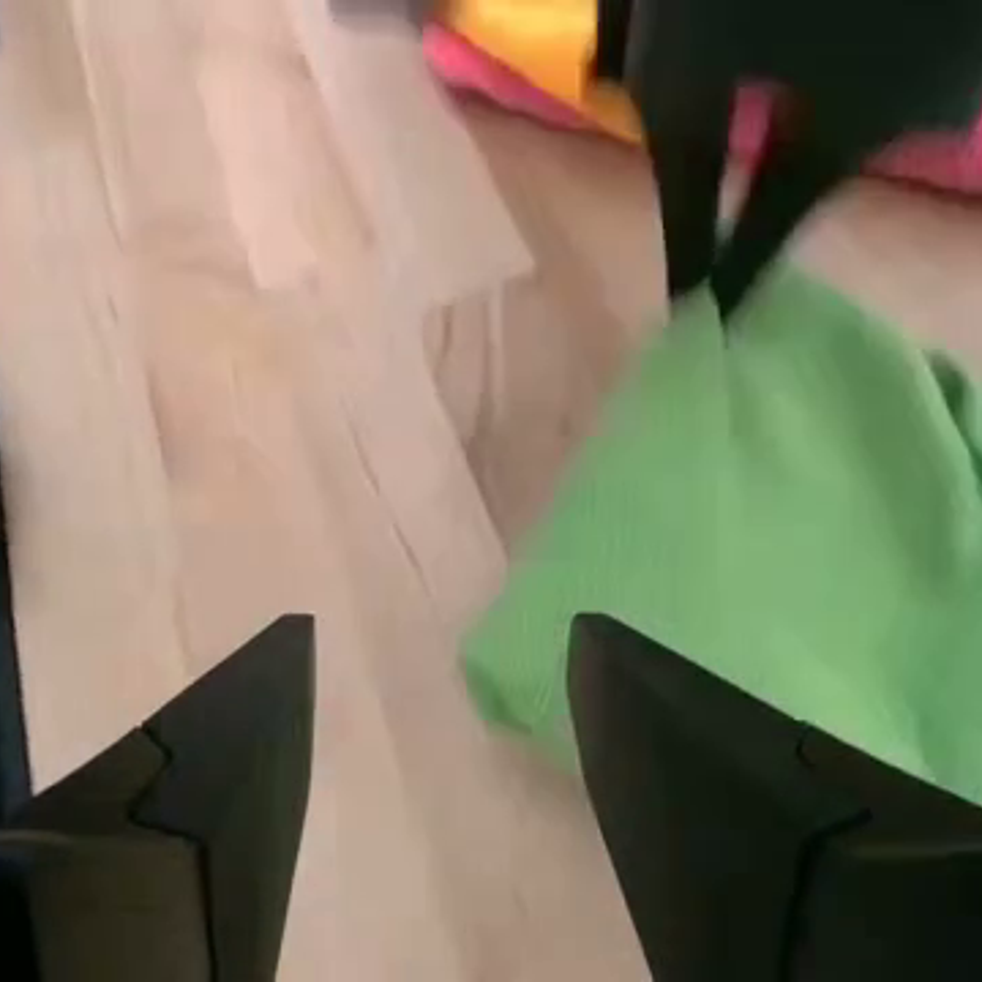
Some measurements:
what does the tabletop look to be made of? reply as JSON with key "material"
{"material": "wood"}

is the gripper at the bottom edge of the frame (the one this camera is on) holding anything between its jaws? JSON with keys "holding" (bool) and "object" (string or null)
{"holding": false, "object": null}

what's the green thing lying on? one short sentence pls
The green cloth is on a light wooden surface.

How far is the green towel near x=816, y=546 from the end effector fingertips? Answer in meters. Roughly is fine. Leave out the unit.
0.16

